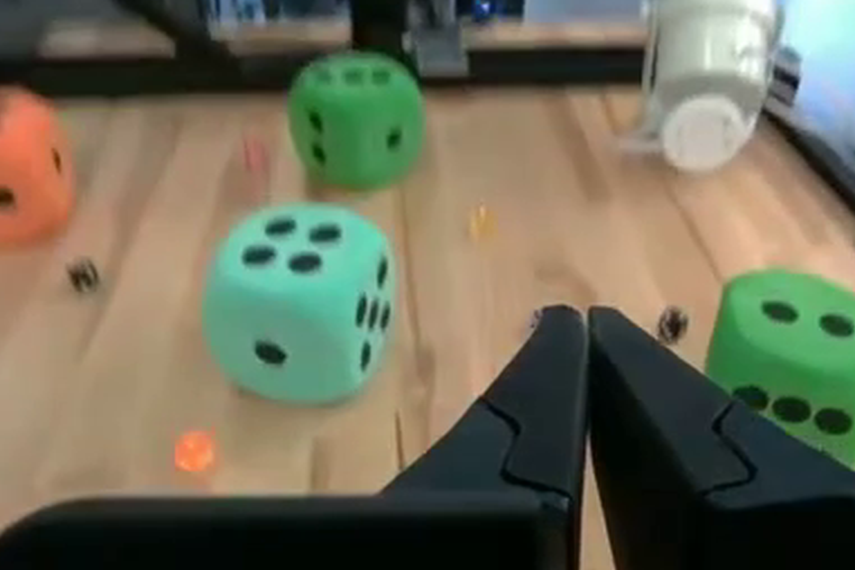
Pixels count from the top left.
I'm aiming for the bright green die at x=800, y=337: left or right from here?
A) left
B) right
B
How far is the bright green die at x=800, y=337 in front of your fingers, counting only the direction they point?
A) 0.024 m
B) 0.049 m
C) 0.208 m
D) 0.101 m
C
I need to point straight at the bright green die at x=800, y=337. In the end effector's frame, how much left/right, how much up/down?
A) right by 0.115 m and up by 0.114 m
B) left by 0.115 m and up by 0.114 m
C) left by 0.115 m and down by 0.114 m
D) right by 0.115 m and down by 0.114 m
D
